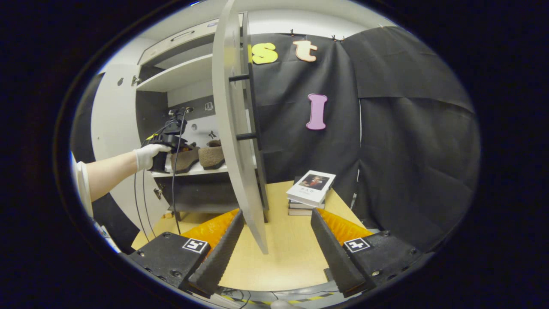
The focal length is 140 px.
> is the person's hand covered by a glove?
yes, a white one
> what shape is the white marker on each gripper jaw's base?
square
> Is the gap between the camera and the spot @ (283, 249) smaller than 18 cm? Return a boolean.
False
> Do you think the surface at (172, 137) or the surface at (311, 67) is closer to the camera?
The surface at (172, 137).
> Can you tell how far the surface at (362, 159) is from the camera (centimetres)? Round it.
Approximately 94 cm.
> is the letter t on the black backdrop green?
no, it's peach coloured
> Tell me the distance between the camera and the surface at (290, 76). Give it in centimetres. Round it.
Approximately 81 cm.
